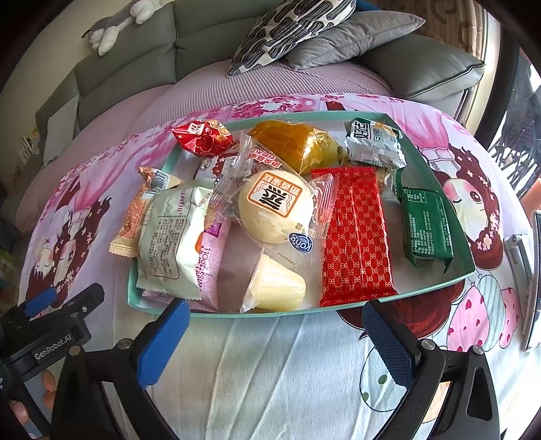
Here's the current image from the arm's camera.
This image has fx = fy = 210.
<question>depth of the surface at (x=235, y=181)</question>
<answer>About 14cm.</answer>
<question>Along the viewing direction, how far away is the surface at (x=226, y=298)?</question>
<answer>Maybe 16cm.</answer>
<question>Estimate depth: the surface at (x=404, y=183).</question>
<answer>It's roughly 19cm from the lens.</answer>
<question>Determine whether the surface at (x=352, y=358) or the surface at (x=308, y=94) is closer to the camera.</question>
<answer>The surface at (x=352, y=358) sits closer.</answer>
